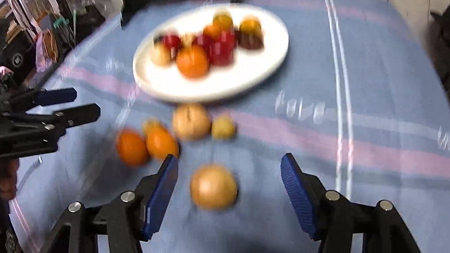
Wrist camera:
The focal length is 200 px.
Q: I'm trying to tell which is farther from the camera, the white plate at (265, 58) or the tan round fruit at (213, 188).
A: the white plate
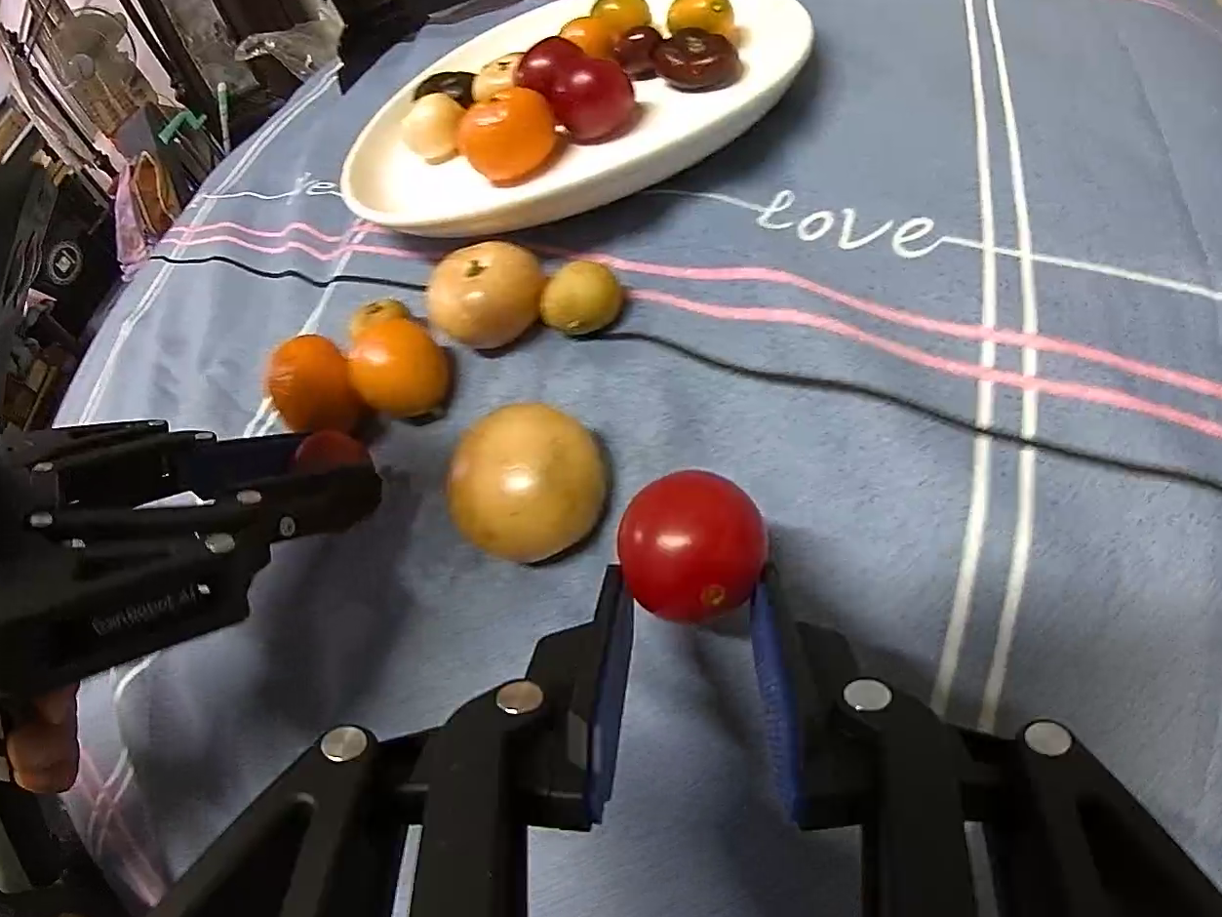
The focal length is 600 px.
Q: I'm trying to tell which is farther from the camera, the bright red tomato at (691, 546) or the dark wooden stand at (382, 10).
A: the dark wooden stand
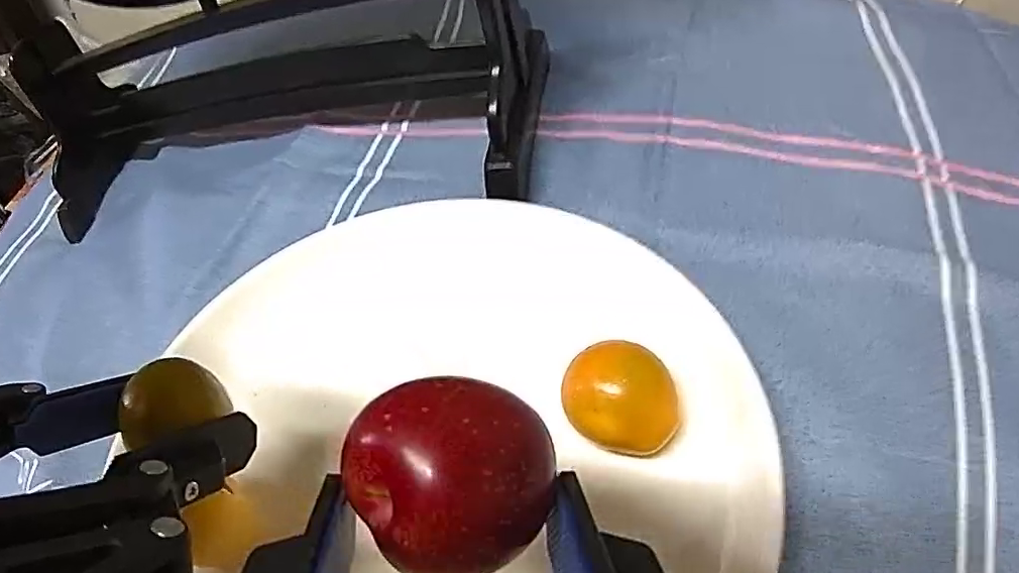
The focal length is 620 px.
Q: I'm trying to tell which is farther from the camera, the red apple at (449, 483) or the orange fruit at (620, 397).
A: the orange fruit
